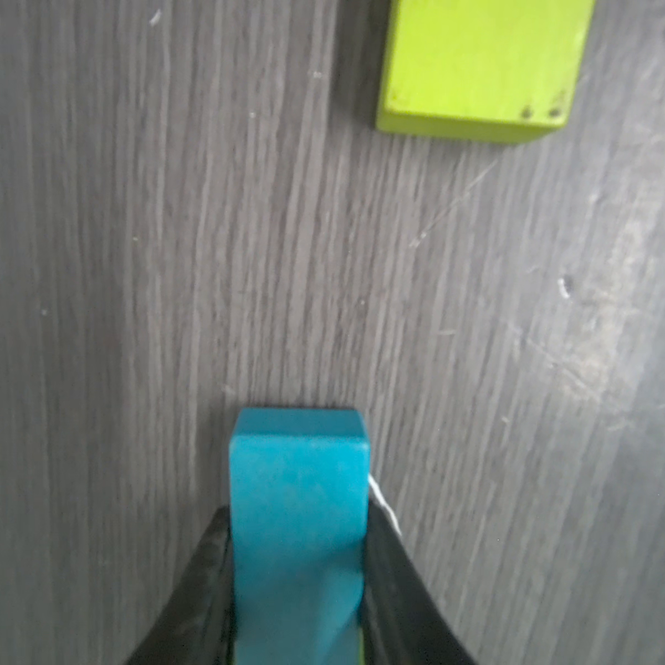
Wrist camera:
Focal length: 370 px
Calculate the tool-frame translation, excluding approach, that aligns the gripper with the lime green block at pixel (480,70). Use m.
Right: 0.029 m, up: 0.094 m.
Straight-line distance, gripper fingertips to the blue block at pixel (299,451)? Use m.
Approximately 0.035 m.
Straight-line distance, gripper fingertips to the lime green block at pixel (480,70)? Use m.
Approximately 0.099 m.
